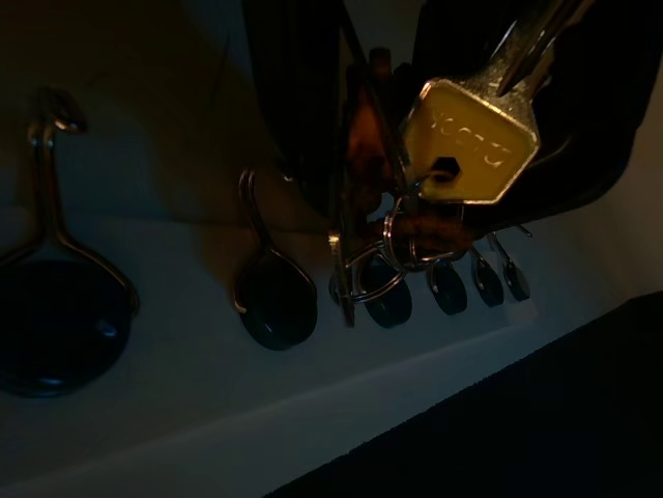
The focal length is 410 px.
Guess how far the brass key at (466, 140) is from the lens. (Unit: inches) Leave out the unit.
2.9
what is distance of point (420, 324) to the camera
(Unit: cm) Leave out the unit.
15.6
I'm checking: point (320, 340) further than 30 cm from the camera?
No
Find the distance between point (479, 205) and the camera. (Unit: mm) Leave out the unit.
80
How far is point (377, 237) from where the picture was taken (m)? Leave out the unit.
0.089
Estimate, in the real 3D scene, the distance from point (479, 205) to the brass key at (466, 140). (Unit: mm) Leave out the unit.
14
